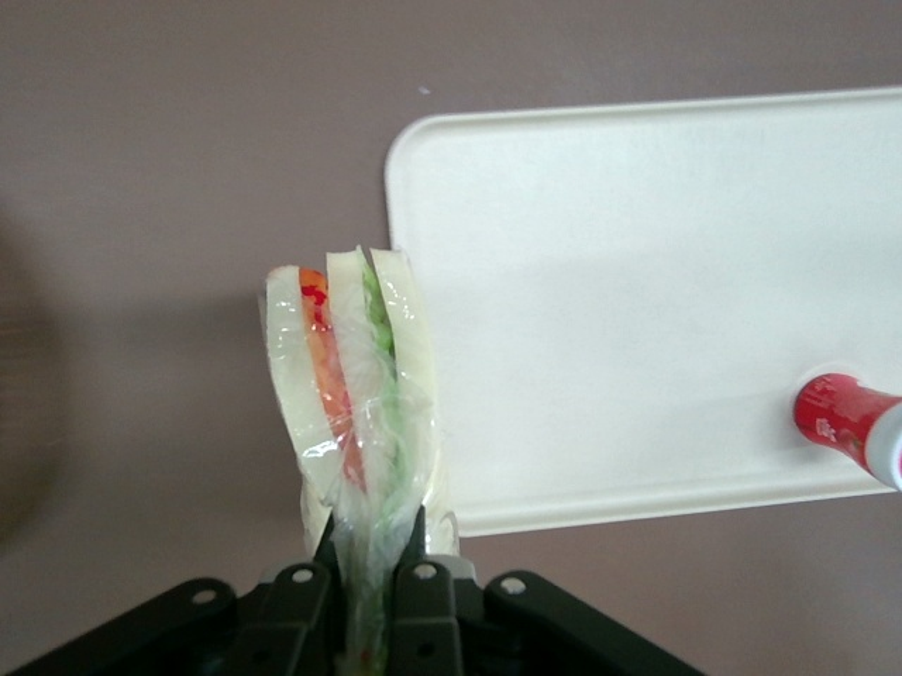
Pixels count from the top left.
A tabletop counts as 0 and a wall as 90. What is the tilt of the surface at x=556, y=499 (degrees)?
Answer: 1 deg.
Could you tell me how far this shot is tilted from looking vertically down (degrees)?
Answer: 12 deg.
